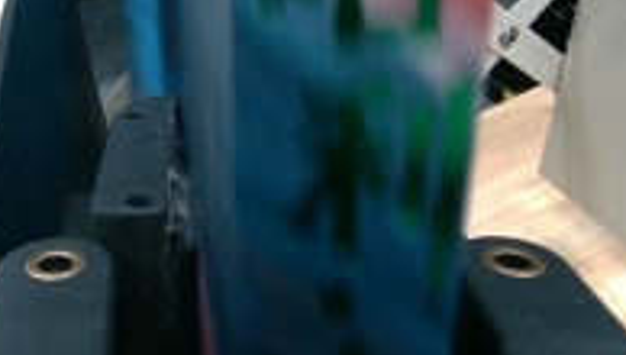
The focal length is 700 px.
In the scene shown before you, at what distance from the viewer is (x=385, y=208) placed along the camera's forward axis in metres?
0.064

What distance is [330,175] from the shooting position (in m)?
0.062

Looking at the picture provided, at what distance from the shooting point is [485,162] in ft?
1.305

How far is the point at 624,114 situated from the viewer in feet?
0.979

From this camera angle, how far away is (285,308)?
0.066 metres

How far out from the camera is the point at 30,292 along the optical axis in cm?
6.9

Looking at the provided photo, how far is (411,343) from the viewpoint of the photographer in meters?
0.069

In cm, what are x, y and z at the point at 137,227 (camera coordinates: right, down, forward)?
(-2.1, 0.6, 8.3)

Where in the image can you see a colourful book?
(337, 111)

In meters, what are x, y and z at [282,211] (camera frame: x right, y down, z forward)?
(-0.003, 0.003, 0.063)

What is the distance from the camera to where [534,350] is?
0.068 m
